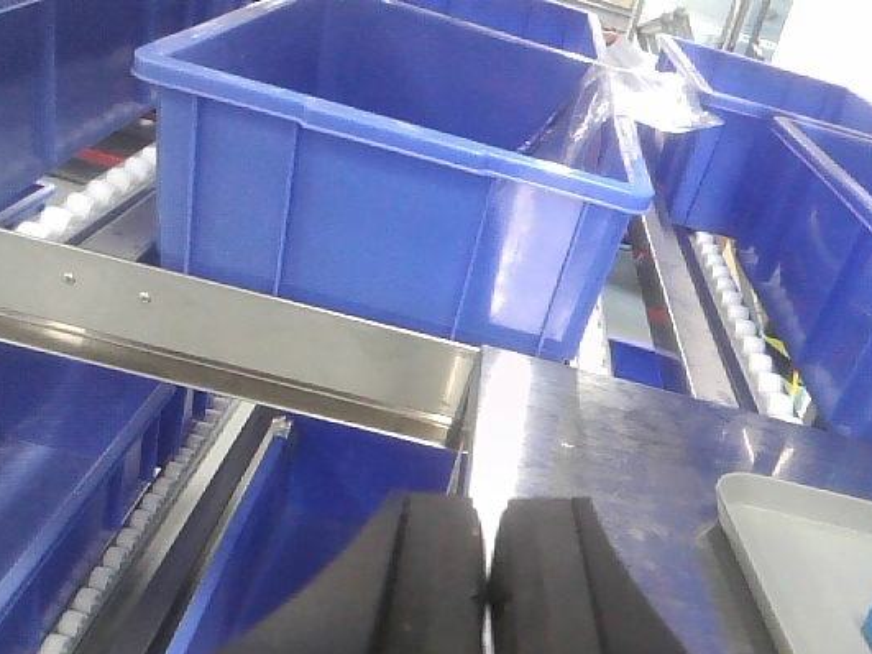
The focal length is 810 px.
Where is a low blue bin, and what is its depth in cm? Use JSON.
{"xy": [347, 171], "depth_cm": 53.8}
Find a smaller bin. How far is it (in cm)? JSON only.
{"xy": [715, 171], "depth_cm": 97.2}
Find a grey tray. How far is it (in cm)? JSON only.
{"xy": [816, 551], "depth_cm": 44.7}
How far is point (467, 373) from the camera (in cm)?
59.9
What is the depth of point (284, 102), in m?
0.512
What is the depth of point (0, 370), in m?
1.034
